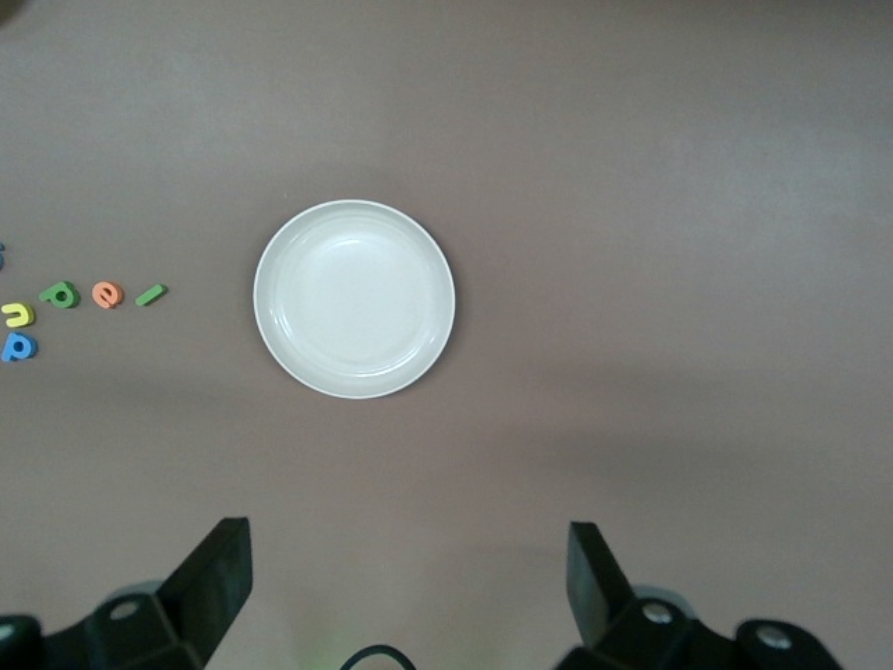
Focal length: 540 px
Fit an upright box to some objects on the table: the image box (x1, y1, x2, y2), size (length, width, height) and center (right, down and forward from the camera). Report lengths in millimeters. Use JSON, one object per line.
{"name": "white plate", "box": [254, 200, 455, 399], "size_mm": [195, 194, 18], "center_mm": [-92, -33, 551]}

